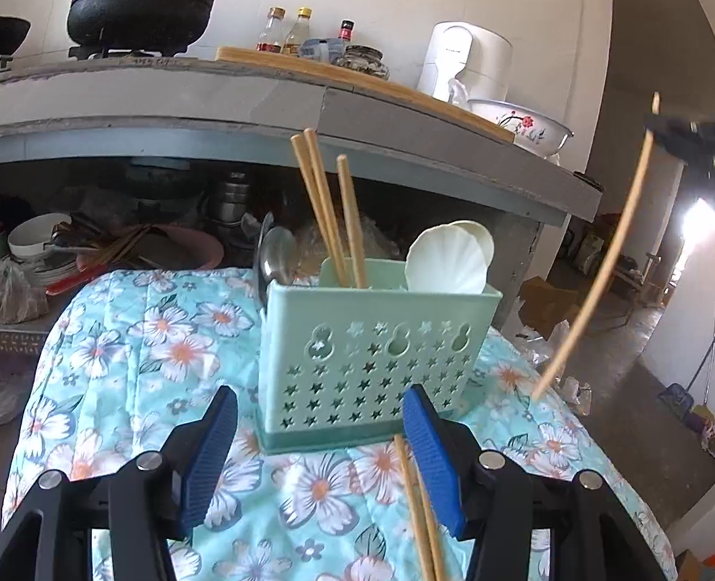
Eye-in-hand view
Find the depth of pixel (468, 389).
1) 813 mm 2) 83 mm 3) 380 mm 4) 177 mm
3
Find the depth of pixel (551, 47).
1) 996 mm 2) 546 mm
1
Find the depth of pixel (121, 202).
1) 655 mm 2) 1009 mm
1
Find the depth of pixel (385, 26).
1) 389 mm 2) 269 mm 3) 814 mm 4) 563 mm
3
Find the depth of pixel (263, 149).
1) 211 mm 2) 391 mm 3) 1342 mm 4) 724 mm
2
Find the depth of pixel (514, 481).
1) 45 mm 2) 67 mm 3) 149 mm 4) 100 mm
2
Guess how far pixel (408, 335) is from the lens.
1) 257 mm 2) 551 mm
1
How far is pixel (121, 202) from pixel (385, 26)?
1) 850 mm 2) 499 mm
1
